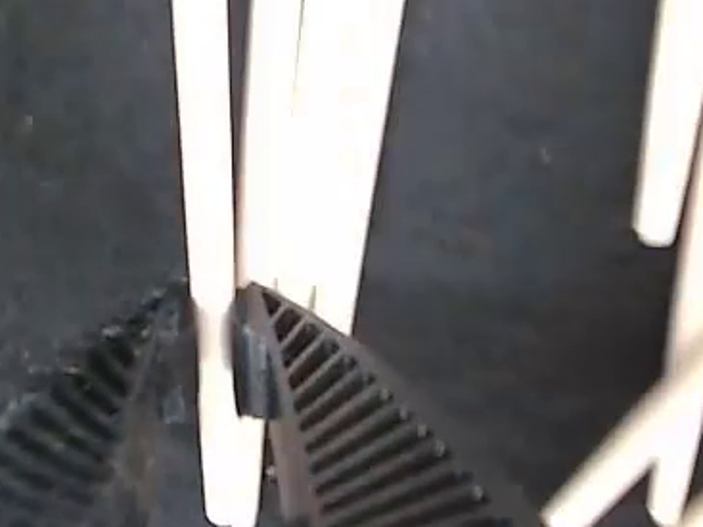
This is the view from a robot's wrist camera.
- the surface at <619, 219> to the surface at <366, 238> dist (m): 0.04
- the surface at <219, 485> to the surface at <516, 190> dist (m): 0.07
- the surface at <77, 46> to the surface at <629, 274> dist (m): 0.08
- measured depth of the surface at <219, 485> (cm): 15
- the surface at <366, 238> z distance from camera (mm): 127
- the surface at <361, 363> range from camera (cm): 11
